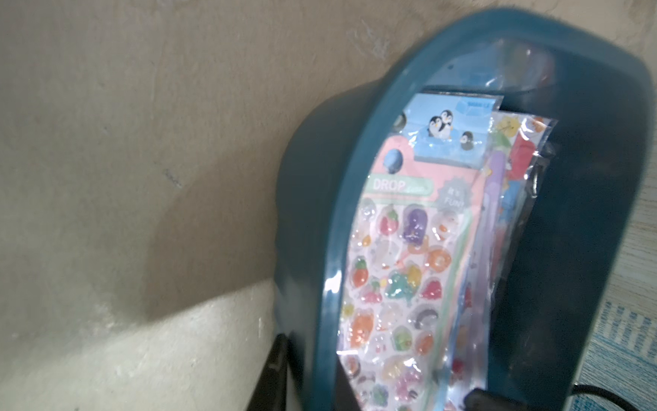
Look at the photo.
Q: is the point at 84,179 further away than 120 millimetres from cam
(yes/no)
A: no
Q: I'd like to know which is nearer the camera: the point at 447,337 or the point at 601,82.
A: point at 601,82
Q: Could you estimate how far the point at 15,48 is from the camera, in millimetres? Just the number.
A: 58
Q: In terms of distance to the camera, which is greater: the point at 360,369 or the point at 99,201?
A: point at 360,369
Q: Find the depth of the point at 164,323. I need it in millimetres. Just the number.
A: 95
